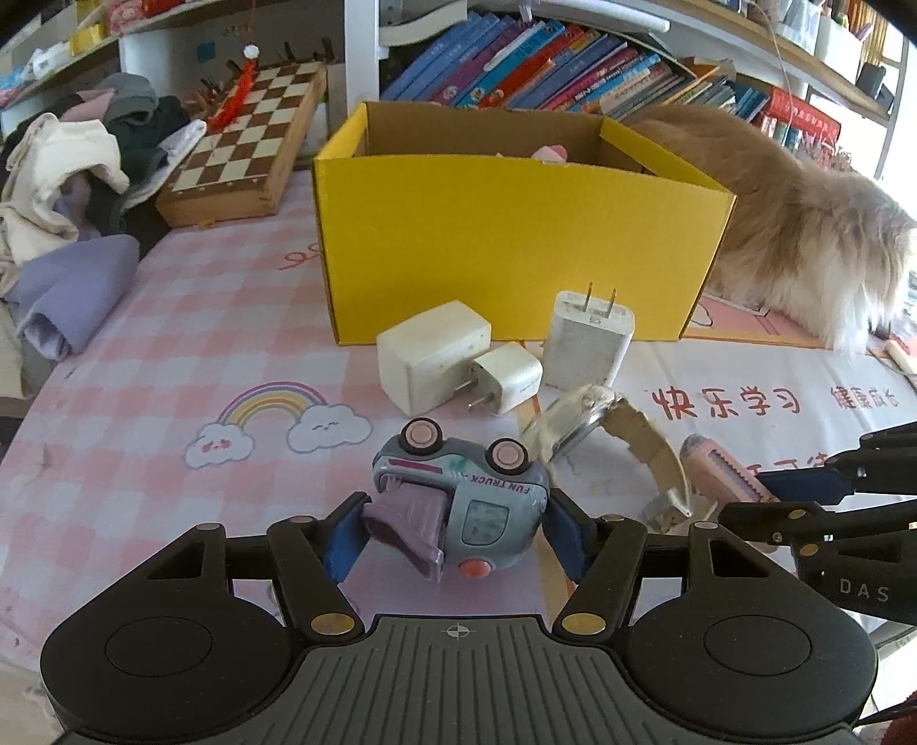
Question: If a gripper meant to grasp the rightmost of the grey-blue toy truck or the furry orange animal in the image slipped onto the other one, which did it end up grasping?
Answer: The grey-blue toy truck

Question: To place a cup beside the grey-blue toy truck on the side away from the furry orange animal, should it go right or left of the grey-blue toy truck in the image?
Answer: Left

